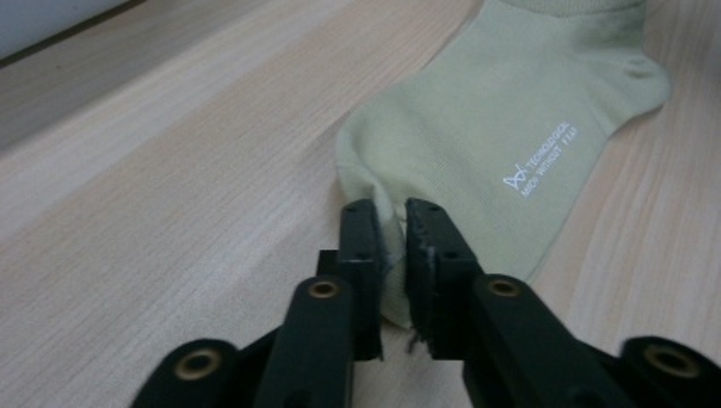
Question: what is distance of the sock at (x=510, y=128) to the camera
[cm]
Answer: 13.6 centimeters

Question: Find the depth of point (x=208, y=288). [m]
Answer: 0.102 meters

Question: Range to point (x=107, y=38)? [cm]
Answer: 13.7 centimeters

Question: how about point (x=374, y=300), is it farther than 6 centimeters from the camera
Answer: yes

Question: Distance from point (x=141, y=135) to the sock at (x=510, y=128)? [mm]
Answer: 128 millimeters

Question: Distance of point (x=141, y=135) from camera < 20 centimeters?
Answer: yes

